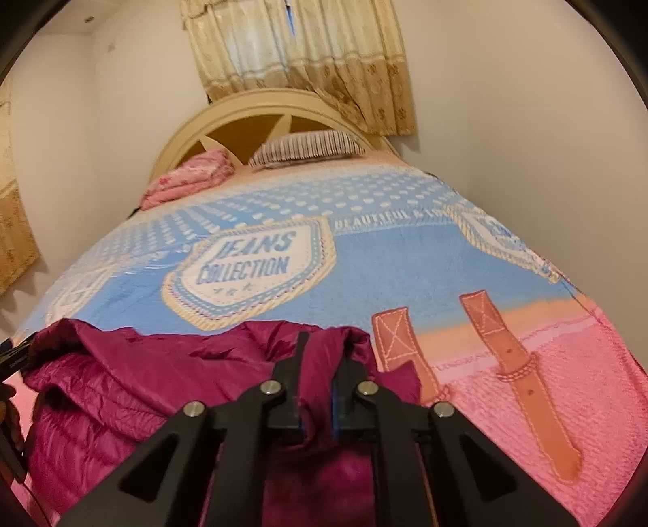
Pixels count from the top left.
checking depth order, the surface at column 263, row 166 or the striped pillow near column 307, row 147 nearer the camera? Answer in a sentence.
Answer: The striped pillow near column 307, row 147 sits closer.
Can you tell how far the surface at column 278, row 131 is from the camera, in feet? Tell me briefly.
Answer: 4.7 feet, roughly.
What is the distance between the camera and the surface at column 246, row 155, in feet? Answer in a sentence.
Answer: It's roughly 5.0 feet from the lens.
Identify whichever of the surface at column 139, row 264 and the surface at column 426, row 262 lies farther from the camera. Answer in a sentence.
Answer: The surface at column 139, row 264 is deeper.
